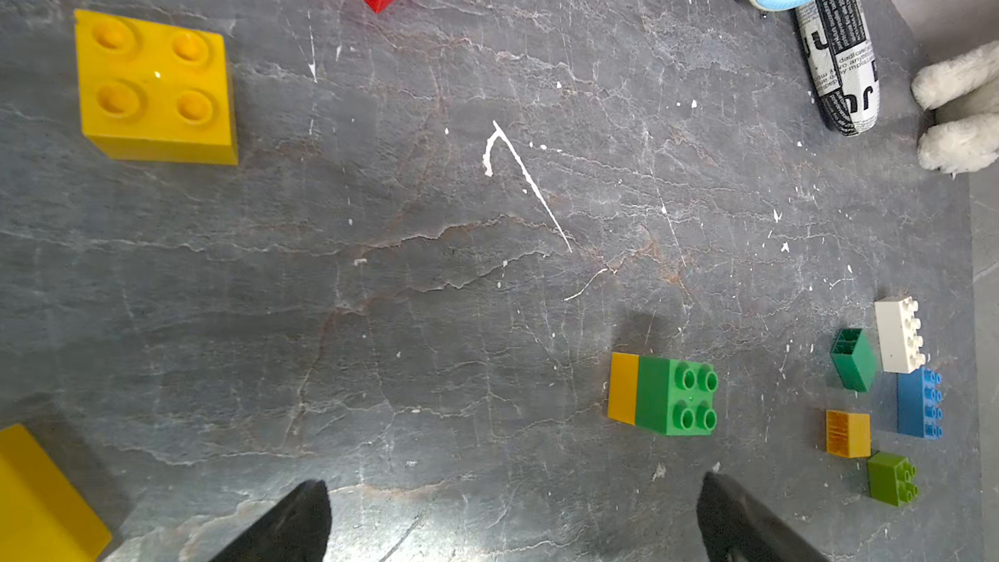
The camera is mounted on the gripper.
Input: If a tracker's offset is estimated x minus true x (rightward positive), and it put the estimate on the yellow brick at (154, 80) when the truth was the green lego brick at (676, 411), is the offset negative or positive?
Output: negative
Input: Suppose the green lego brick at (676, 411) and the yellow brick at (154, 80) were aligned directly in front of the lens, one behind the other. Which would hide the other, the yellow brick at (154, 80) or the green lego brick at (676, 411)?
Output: the yellow brick
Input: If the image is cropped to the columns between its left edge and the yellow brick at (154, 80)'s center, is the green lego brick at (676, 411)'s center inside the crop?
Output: no
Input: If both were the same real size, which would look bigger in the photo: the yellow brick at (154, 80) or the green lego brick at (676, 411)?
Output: the yellow brick
